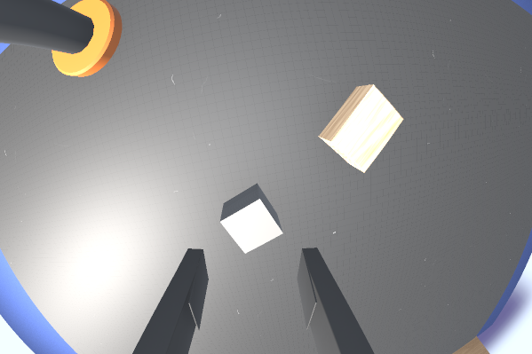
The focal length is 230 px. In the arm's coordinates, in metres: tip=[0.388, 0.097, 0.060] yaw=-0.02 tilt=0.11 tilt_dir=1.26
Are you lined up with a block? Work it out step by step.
Block: at (250, 219)
Where the gripper would land: (248, 186)
Gap right in the picture ≈ 0.001 m
Gap up in the picture ≈ -0.016 m
Picture right, in the arm's axes = (cos(yaw), sin(yaw)) = (cos(-0.02), sin(-0.02)) = (1.000, -0.020)
Picture up, in the arm's axes = (-sin(yaw), cos(yaw)) = (0.020, 1.000)
Move = gap right * picture right + gap up * picture up = 0.001 * (1.000, -0.020) + (-0.016) * (0.020, 1.000) = (0.001, -0.016) m
Goal = tip + move = (0.388, 0.097) + (0.001, -0.016) = (0.389, 0.081) m
Distance to move = sqrt(0.001^2 + (-0.016)^2) = 0.016 m
Lined up (within 0.02 m)? 0.016 < 0.02, so yes
